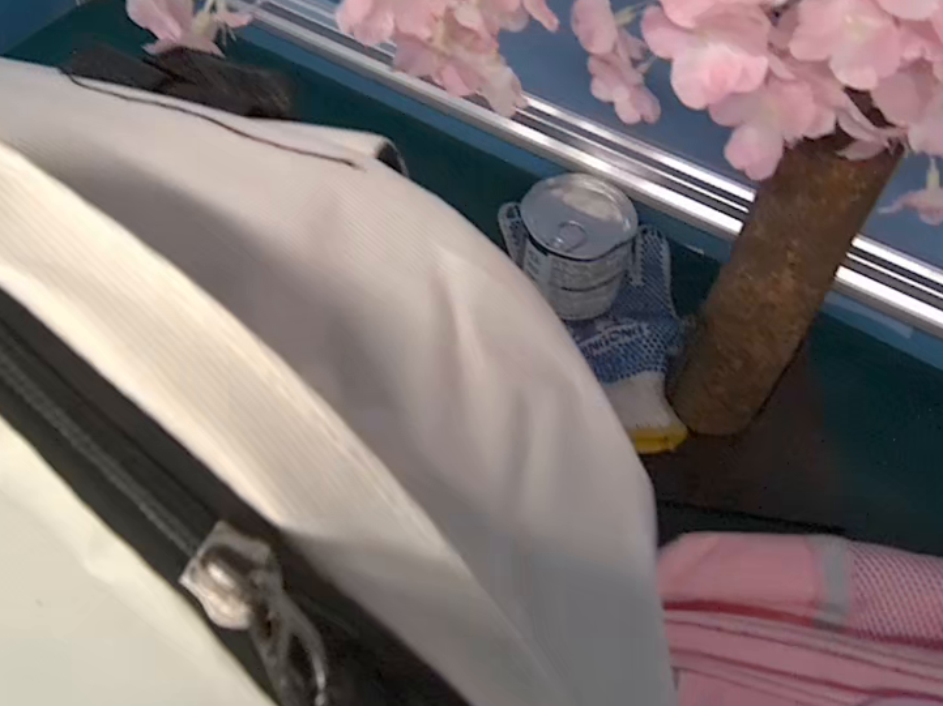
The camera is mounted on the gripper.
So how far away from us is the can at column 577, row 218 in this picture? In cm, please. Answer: about 61.6 cm
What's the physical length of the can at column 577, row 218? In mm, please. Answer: about 102 mm
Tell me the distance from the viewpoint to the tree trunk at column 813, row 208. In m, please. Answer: about 0.430 m
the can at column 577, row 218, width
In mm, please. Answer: about 73 mm
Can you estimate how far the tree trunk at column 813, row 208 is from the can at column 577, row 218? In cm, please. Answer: about 19.8 cm
